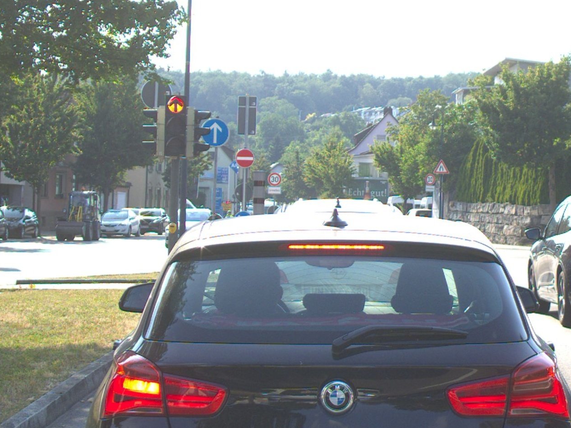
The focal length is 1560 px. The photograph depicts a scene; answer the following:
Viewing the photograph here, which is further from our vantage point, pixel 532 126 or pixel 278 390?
pixel 532 126

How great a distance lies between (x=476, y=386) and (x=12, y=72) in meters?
11.6

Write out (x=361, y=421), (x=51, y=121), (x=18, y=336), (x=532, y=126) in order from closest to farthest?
(x=361, y=421), (x=18, y=336), (x=532, y=126), (x=51, y=121)

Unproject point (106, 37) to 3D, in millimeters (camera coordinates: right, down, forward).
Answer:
(-1875, -1832, 16369)

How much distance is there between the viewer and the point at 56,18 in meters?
16.5

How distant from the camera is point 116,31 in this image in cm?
1880

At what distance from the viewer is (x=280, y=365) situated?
4.79 m

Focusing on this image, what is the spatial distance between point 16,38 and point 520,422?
41.8 ft

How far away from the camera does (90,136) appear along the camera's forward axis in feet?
259

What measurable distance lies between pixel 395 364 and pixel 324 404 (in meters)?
0.26

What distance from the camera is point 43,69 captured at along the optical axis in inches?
656

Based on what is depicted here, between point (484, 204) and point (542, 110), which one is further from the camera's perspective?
point (484, 204)

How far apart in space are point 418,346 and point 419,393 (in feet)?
0.48

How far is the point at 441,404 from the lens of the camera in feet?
16.1

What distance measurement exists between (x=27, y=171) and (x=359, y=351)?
2925 inches

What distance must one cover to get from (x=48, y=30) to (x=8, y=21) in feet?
6.79

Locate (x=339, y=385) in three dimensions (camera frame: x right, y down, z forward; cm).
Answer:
(17, 54, 489)

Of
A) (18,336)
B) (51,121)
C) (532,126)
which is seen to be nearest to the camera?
(18,336)

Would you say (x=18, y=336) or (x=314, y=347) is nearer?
(x=314, y=347)

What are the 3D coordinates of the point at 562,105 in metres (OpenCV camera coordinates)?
(10.87, -4.22, 60.86)

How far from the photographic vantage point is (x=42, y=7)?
16.0 m

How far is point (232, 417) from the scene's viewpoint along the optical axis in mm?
4907

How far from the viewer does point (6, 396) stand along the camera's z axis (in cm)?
1089
